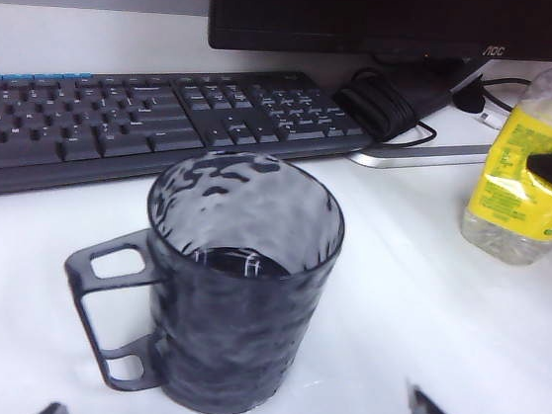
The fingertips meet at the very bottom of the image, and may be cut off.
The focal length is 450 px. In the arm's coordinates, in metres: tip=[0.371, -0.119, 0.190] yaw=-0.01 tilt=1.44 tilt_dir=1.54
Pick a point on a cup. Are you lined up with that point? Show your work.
Cup: pixel (238, 289)
Spot straight below the gripper: below the image
Gap right in the image ≈ -0.003 m
Gap up in the image ≈ 0.053 m
Image right, in the arm's axes = (cos(yaw), sin(yaw)) = (cos(-0.01), sin(-0.01)) = (1.000, -0.010)
Image up, in the arm's axes = (-sin(yaw), cos(yaw)) = (0.010, 1.000)
Move = gap right * image right + gap up * image up = -0.003 * (1.000, -0.010) + 0.053 * (0.010, 1.000) = (-0.002, 0.053) m
Goal = tip + move = (0.371, -0.119) + (-0.002, 0.053) = (0.369, -0.066) m
Length of the move = sqrt((-0.002)^2 + 0.053^2) = 0.053 m
Lined up (within 0.02 m)? 0.053 >= 0.02, so no
